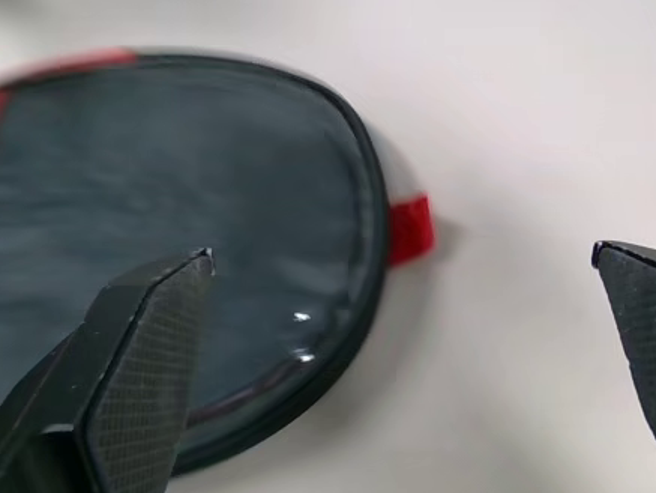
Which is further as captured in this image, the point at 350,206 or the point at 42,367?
the point at 350,206

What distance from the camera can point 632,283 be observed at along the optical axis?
93 millimetres

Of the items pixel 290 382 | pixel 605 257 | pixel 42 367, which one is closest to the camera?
pixel 42 367

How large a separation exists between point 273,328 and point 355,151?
77mm

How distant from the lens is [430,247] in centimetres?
21.3

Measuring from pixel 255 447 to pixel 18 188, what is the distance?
12.8 centimetres

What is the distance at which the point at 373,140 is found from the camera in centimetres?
24.1

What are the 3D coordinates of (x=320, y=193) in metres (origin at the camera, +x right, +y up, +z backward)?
(-0.003, 0.020, -0.219)

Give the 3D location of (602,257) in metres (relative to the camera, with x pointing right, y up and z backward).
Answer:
(0.049, -0.002, -0.104)

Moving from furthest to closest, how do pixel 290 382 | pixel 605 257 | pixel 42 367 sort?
pixel 290 382 > pixel 605 257 > pixel 42 367

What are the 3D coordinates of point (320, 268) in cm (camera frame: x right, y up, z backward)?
(-0.2, -0.7, -20.3)

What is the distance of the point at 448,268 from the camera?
0.698 feet

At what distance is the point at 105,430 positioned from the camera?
0.065 m

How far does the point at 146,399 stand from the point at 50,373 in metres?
0.013

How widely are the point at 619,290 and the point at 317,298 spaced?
0.112 metres

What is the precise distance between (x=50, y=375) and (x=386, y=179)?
0.579 ft

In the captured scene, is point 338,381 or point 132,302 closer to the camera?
point 132,302

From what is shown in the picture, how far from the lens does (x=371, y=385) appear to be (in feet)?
0.634

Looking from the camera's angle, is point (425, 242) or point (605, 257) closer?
point (605, 257)

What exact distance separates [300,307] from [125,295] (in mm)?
119

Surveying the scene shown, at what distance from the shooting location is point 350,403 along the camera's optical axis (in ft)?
0.625

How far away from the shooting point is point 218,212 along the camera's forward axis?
0.706 ft

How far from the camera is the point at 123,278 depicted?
0.274ft
